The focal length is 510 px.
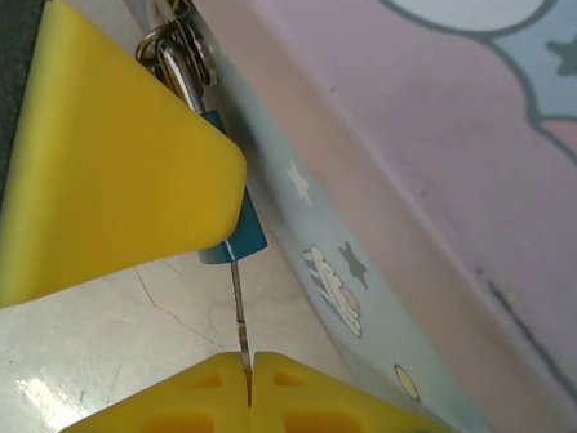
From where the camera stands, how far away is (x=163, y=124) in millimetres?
63

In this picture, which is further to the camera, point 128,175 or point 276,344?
point 276,344

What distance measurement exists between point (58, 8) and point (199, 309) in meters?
0.11

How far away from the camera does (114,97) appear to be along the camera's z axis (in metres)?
0.06

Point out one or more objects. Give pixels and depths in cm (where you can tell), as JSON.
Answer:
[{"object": "key", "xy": [242, 312]}, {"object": "padlock", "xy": [247, 231], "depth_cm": 8.2}]

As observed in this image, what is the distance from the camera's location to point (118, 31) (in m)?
0.18

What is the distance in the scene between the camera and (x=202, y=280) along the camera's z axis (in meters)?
0.15

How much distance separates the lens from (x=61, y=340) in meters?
0.15

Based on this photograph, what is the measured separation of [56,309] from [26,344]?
0.01 meters

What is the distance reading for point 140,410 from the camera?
7.1cm

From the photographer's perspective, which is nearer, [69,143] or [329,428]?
[69,143]

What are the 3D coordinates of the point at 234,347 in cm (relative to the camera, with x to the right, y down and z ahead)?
(-1.6, 3.7, 14.6)

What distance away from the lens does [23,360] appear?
0.15m

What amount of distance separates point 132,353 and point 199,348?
0.83 inches

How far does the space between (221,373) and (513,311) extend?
52 mm

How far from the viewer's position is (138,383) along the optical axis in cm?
14.7

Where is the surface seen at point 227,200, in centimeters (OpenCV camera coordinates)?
(-0.9, -0.2, 7.5)

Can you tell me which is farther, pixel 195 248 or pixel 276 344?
pixel 276 344
